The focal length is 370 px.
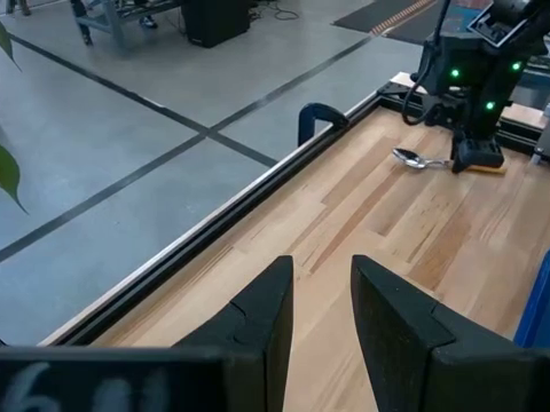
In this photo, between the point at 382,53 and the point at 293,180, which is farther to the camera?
the point at 382,53

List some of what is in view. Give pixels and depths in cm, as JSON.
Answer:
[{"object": "dark rail", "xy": [268, 184], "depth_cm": 59.4}]

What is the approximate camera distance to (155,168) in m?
2.15

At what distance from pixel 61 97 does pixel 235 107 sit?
1350 mm

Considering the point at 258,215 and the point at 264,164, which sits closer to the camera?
the point at 258,215

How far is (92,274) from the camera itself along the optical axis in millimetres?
1616

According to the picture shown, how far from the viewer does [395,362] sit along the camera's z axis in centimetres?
7.1

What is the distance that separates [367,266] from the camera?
97 mm

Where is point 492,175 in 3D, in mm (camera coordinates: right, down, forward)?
(367, -51, 606)

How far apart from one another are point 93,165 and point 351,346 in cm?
216.9

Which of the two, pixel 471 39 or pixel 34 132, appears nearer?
pixel 471 39

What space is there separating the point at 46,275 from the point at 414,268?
1648mm

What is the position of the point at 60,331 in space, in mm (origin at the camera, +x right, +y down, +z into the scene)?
(-238, 140, 420)

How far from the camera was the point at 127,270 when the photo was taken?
5.290 feet

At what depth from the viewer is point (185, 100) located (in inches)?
108.96

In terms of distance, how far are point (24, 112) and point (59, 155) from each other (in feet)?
2.37

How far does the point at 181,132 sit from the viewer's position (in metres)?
2.44

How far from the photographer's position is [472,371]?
4.7cm
